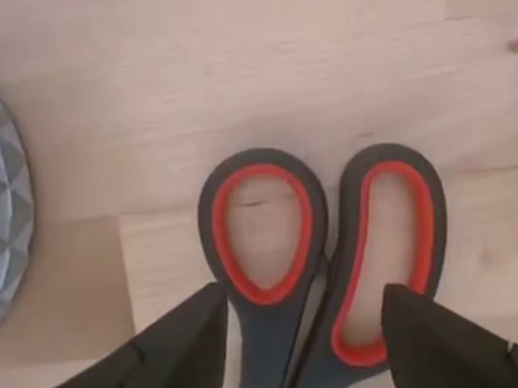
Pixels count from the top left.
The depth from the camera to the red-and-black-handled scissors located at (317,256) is 14.6 cm.
